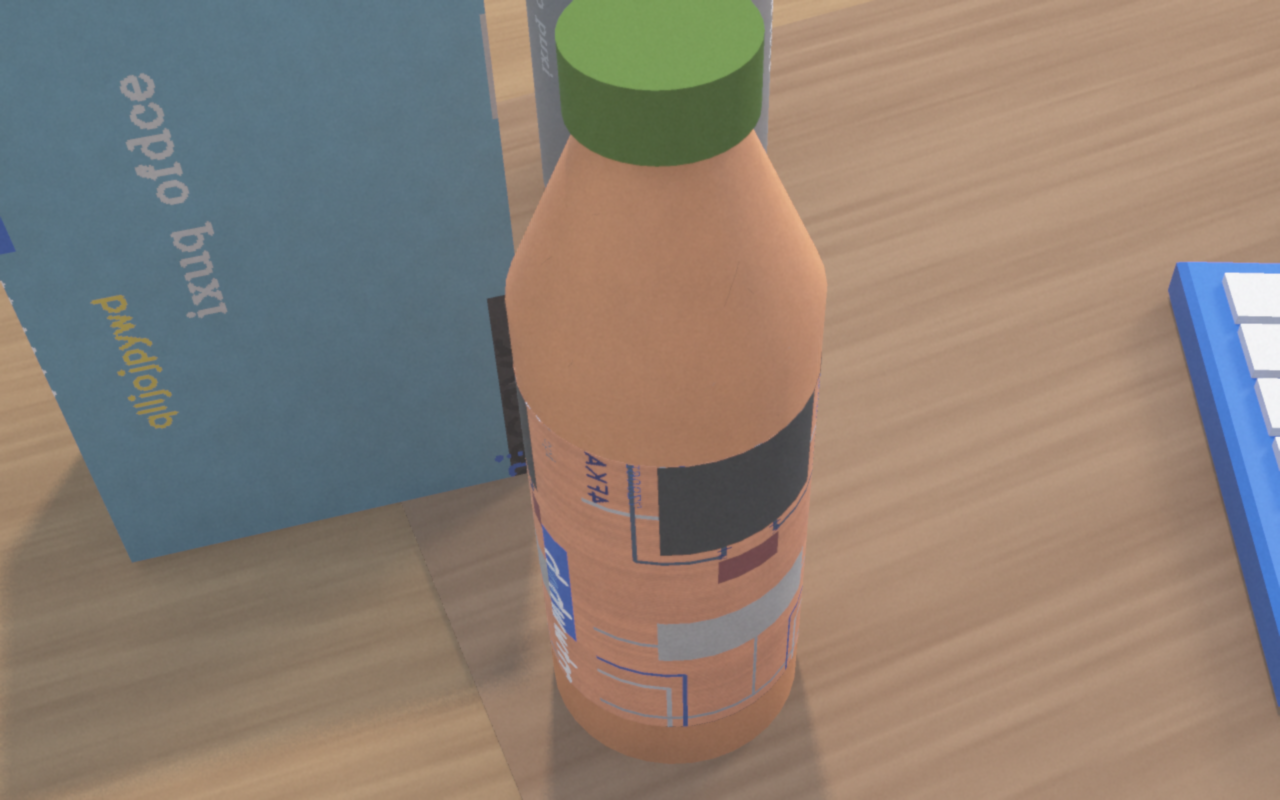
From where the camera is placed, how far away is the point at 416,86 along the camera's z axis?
0.912 ft

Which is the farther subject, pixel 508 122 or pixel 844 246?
pixel 508 122

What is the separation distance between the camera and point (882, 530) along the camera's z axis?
35.0 cm

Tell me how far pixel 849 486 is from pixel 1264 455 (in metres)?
0.096

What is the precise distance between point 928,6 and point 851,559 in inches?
9.41

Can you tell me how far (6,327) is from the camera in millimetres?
409

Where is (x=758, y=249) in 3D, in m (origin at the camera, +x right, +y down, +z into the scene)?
(0.018, -0.023, 0.225)

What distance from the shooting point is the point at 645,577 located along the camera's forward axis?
262 mm

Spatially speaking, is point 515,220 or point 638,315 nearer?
point 638,315

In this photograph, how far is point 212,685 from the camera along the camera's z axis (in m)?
0.327

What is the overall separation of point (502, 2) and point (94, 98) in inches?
10.66

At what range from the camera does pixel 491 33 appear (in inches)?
19.74

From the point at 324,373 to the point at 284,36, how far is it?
0.276 ft

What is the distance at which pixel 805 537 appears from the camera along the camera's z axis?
28.5cm

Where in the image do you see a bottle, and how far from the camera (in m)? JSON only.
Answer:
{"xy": [668, 382], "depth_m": 0.227}

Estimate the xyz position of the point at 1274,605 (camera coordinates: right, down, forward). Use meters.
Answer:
(0.137, 0.044, 0.317)

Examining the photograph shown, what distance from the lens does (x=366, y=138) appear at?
0.283 m

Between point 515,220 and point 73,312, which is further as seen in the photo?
point 515,220
